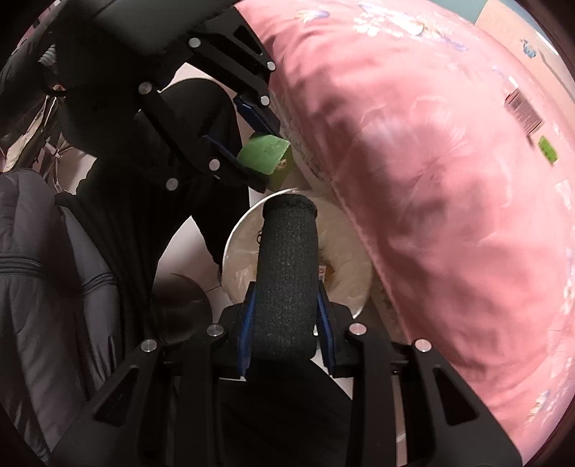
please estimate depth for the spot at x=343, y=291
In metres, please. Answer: 0.425 metres
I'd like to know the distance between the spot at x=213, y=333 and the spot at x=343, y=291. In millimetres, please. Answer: 386 millimetres
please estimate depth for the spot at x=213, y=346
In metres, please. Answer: 0.069 metres
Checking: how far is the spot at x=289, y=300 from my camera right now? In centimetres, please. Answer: 9.1 centimetres
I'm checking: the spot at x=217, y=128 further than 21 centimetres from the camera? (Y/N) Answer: Y
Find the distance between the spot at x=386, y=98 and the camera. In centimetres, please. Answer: 15.8 centimetres
